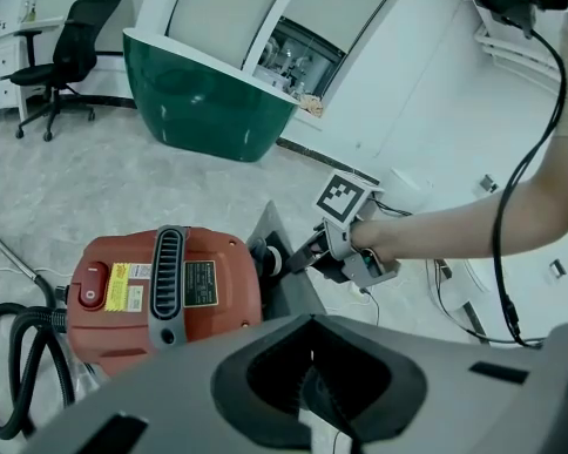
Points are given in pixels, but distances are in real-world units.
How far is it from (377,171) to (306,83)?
1461 mm

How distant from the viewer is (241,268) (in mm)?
240

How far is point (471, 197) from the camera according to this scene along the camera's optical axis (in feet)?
4.337

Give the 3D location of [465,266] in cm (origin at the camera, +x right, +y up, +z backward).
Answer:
(127.6, -28.5, -87.0)

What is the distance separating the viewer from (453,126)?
1.469 m

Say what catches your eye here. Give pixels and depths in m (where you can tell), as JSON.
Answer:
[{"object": "office chair", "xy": [74, 49]}, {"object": "green counter", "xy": [210, 102], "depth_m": 0.869}, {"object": "vacuum", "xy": [162, 282], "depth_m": 0.163}]

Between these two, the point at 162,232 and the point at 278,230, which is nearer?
the point at 162,232

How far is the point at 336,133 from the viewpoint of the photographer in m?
1.787

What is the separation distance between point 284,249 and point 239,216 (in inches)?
24.73

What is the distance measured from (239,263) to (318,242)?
11.9cm

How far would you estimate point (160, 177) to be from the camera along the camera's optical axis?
86.0 cm

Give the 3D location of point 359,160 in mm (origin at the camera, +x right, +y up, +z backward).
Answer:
(949, 866, -2065)

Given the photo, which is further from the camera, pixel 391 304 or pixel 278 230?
pixel 391 304

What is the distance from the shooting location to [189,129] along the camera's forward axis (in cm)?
98.1

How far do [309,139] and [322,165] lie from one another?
1.094 feet

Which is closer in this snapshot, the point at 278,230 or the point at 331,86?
the point at 278,230

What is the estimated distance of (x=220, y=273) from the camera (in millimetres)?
225

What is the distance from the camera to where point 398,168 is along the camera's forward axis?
217.5 centimetres
